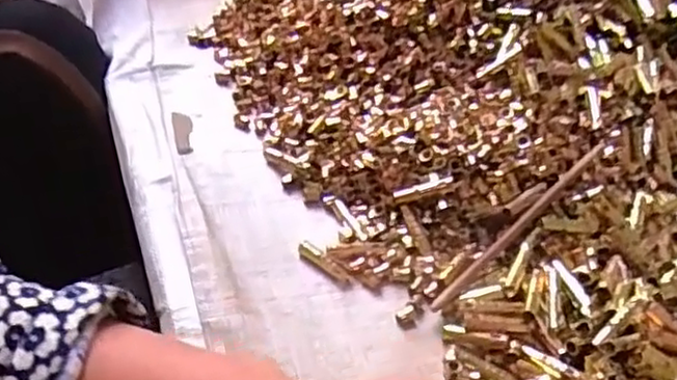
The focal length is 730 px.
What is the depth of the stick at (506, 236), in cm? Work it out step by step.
Edges: (432, 309), (603, 145)
Physical size ~ 15.6 cm
Apparent size = sqrt((603 - 432)**2 + (309 - 145)**2) = 237 px
Depth = focal length * physical size / apparent size = 730 * 15.6 / 237 = 48.1 cm
